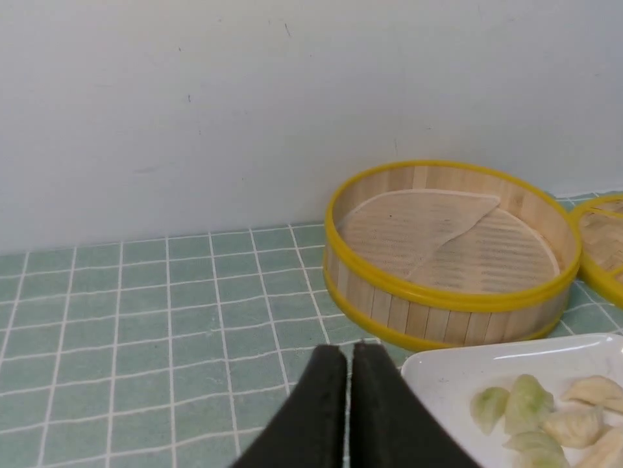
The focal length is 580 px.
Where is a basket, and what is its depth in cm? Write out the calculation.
Location: (452, 252)
Opposite edges: (324, 255), (579, 255)
Span in pixels = 579 - 324 = 255 px
Actual span ~ 25.6 cm
Distance from the camera = focal length * actual span / span in pixels = 580 * 25.6 / 255 = 58.2 cm
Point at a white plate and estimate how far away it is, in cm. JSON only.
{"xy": [446, 374], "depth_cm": 51.0}
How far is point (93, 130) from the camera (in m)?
0.598
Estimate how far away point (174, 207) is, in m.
0.671
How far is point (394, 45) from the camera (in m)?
0.629
